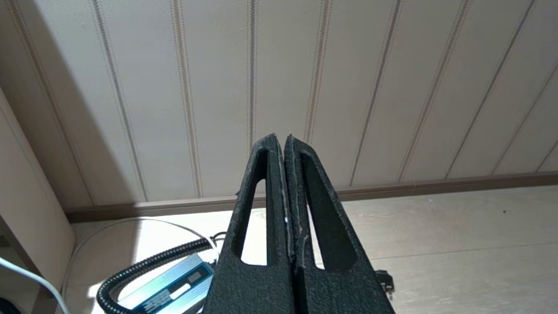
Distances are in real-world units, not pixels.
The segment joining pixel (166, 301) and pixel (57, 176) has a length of 35.1 centimetres.
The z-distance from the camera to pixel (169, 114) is 69.9 centimetres.
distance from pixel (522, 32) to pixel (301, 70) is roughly 36.5 centimetres
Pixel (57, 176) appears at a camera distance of 77.8 centimetres.
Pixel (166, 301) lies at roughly 70.8 centimetres from the camera.
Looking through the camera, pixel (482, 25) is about 65.0 centimetres away.
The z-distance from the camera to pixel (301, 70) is 66.8 centimetres.
